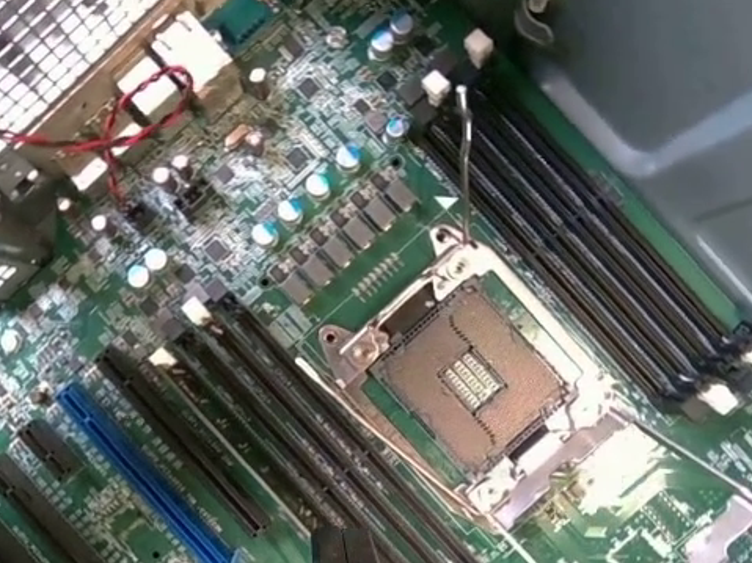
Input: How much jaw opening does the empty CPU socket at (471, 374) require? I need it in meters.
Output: Best guess: 0.059 m.
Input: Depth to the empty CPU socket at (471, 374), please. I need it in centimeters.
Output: The camera is 23.2 cm from the empty CPU socket at (471, 374).
